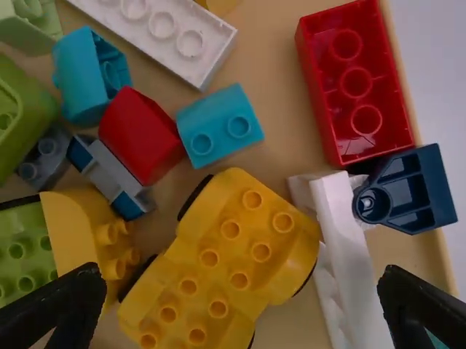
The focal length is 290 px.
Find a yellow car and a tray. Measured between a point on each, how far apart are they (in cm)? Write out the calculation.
Yellow car: at (226, 254), depth ≈ 12.6 cm
Tray: at (280, 123), depth ≈ 14.3 cm
Offset across the image ≈ 6.7 cm
Depth offset = 14.3 - 12.6 = 1.7 cm
Straight-line distance = sqrt(offset across the image^2 + depth offset^2) = sqrt(6.7^2 + 1.7^2) = 6.9 cm
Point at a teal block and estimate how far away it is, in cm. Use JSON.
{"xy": [220, 126], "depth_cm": 11.7}
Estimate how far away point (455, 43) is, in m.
0.137
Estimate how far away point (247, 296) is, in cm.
12.7
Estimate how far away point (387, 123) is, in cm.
11.9
